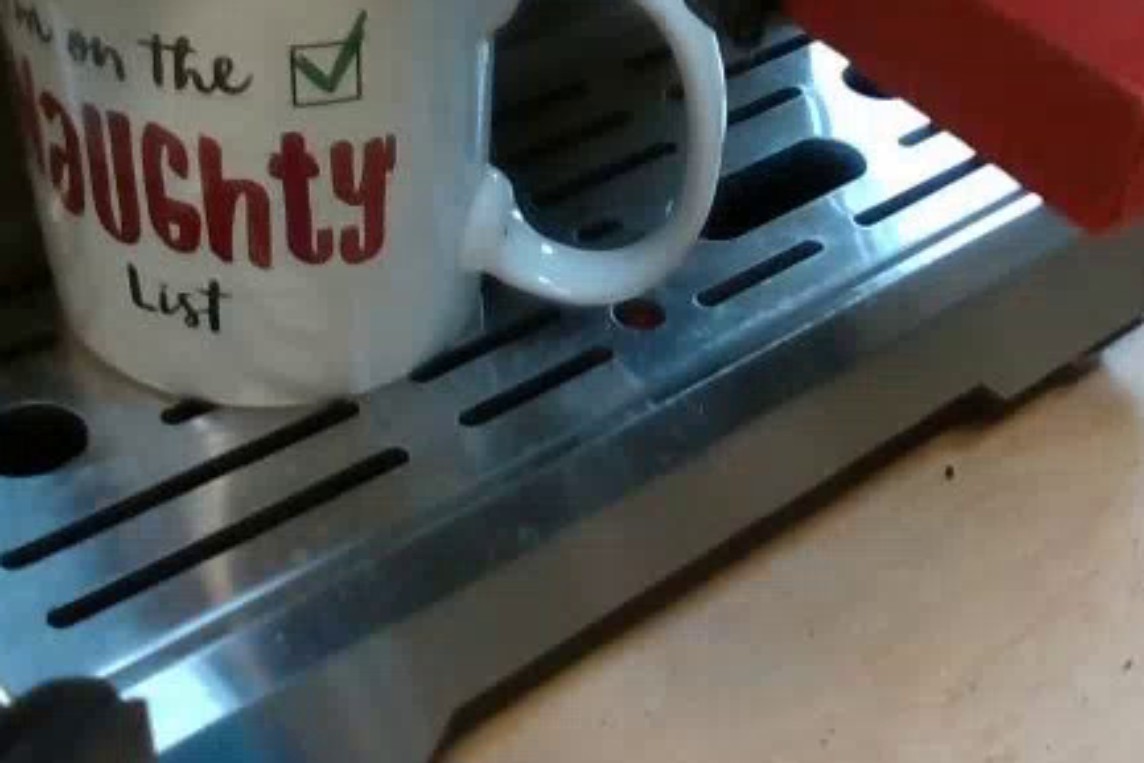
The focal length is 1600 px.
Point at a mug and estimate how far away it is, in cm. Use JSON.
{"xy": [252, 99], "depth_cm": 24.6}
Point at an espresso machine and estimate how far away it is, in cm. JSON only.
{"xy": [313, 587], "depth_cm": 26.2}
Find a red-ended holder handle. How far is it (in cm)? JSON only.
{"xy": [1097, 85], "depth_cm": 14.3}
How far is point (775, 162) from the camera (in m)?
0.38
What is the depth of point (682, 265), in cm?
33.7
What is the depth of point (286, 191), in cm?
25.9
